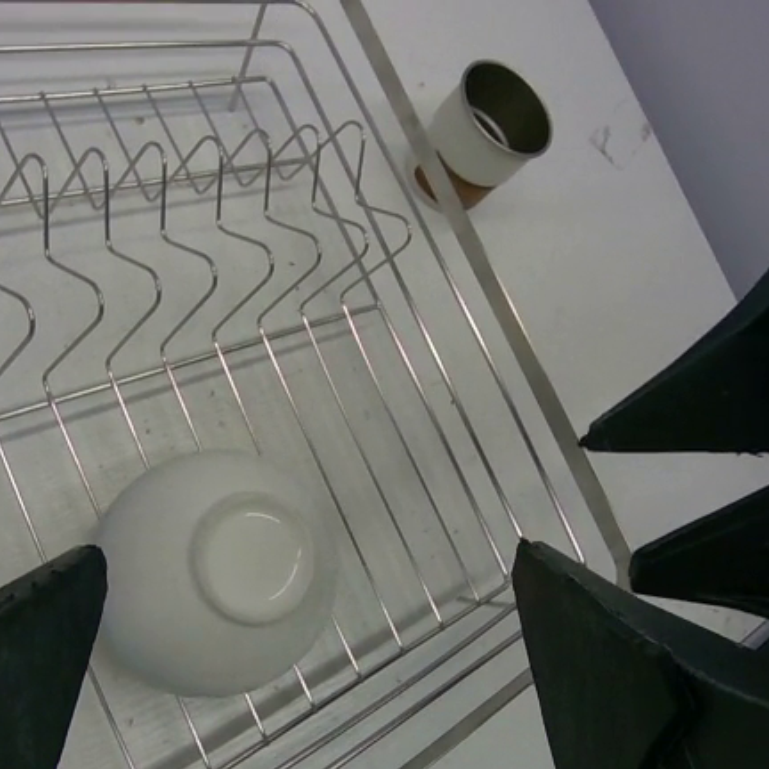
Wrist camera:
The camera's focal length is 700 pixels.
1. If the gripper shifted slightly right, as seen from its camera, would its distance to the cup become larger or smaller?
smaller
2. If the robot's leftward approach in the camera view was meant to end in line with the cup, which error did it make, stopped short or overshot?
overshot
